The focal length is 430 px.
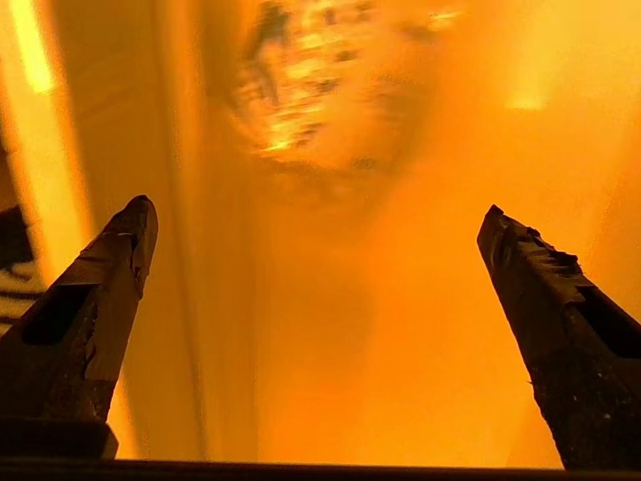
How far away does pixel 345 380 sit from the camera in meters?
0.281

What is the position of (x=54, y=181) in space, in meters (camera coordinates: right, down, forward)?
(-0.076, -0.017, 0.116)

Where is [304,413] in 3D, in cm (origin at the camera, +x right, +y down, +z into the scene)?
(-1.2, 11.9, 29.5)

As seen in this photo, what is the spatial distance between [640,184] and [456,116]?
0.079m

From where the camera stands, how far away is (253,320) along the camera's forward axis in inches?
10.27

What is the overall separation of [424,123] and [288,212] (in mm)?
82

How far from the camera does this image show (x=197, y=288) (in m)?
0.220

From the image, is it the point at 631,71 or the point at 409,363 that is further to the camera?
the point at 409,363

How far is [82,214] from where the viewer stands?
0.122 meters

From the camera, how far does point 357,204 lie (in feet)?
0.749

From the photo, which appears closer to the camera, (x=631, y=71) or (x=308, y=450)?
(x=631, y=71)

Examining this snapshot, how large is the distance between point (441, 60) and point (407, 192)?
62 mm

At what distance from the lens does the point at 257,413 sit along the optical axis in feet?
0.956

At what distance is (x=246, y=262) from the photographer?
0.798 ft

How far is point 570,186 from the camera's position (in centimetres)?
20.3

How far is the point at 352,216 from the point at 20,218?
57.7 cm

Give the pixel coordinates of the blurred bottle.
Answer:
(312, 86)
